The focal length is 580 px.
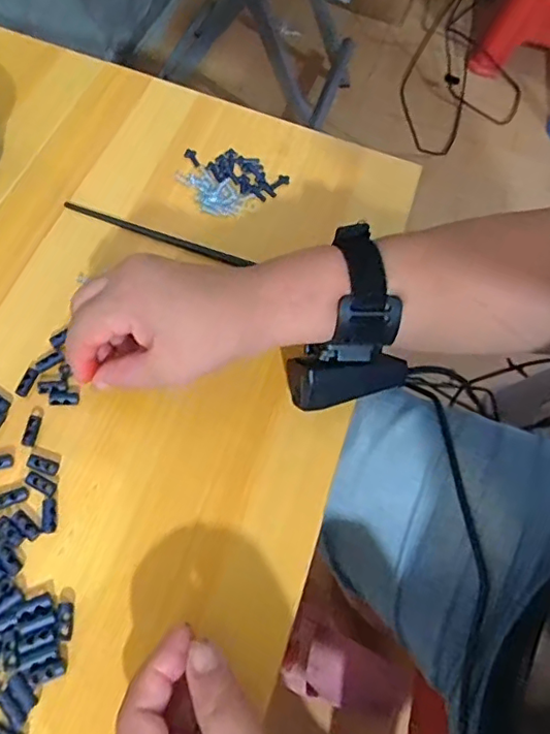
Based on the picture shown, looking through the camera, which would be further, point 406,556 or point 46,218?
point 406,556

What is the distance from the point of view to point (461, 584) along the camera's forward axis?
42.6 cm

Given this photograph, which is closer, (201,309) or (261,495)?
(201,309)

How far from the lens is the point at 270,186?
44.4 cm

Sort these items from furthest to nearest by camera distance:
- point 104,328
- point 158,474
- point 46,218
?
point 46,218
point 158,474
point 104,328

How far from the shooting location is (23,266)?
1.267 ft

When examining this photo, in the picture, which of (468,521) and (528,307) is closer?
(528,307)

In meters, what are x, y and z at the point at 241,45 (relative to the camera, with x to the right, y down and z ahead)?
(-0.062, -0.601, 1.013)

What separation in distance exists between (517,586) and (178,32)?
1.054 meters

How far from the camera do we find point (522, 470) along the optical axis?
0.439 metres

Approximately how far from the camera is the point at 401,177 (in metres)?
0.464

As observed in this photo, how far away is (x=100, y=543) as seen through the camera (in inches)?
13.10

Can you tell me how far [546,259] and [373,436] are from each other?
7.20 inches

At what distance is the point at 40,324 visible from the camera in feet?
1.223

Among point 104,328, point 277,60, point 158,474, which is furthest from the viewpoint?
point 277,60

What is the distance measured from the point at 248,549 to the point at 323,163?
0.295 meters

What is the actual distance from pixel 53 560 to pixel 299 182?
0.316 metres

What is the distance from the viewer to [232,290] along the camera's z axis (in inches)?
11.99

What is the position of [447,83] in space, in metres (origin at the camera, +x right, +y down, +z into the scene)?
(0.326, -0.546, 1.085)

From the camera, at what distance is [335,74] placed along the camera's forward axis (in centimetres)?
106.0

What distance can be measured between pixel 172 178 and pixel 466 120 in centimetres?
84.5

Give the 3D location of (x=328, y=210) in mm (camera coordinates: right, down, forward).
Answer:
(40, -124, 446)

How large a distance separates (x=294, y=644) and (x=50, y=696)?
0.475 metres
